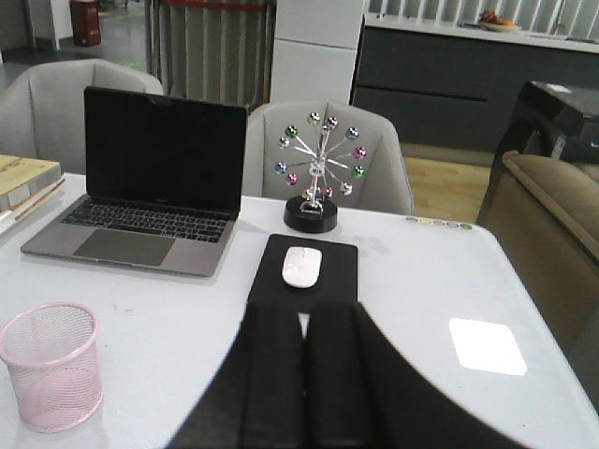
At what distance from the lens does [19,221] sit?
0.80m

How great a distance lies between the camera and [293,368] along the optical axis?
0.301ft

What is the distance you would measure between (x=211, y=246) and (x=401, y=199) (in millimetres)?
449

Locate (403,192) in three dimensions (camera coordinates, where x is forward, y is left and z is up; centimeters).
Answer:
(101.5, -23.6, 4.8)

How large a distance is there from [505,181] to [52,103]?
148.0 cm

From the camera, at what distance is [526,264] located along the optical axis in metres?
1.47

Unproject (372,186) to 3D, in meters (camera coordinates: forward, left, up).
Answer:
(1.081, -0.177, 0.064)

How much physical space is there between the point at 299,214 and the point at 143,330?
36.6 centimetres

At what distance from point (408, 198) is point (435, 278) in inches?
10.72

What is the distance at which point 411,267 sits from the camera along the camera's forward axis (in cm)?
80.2

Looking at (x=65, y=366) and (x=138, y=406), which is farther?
(x=138, y=406)

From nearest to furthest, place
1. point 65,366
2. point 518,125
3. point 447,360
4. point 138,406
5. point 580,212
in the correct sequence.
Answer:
point 65,366, point 138,406, point 447,360, point 580,212, point 518,125

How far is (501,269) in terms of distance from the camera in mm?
821

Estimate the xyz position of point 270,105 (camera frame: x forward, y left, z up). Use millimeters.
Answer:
(1145, 66, 270)

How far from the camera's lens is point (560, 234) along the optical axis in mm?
1310

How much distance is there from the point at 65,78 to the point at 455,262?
1.06 metres

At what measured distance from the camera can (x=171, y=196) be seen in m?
0.89

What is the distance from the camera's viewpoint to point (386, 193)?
3.432 feet

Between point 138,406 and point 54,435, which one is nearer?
point 54,435

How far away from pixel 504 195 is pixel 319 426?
1768 mm

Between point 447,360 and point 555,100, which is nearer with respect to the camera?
point 447,360

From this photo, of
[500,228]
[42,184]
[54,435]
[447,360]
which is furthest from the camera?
[500,228]

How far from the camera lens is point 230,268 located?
29.26 inches
